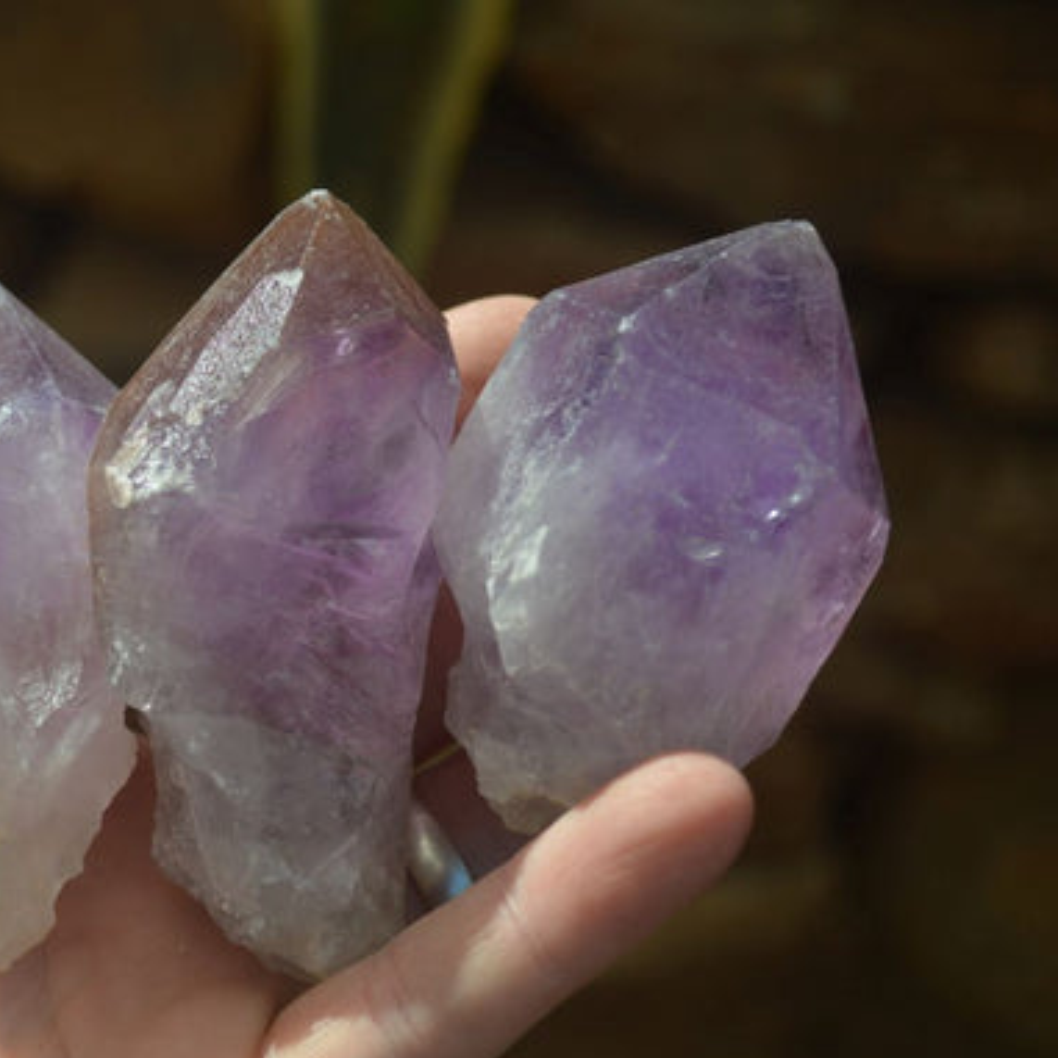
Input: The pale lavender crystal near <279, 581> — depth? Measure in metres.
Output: ~0.305 m.
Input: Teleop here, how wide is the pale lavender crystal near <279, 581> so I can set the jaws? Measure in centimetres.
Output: ~3.9 cm.
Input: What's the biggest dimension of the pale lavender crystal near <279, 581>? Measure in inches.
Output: ~3.4 in.
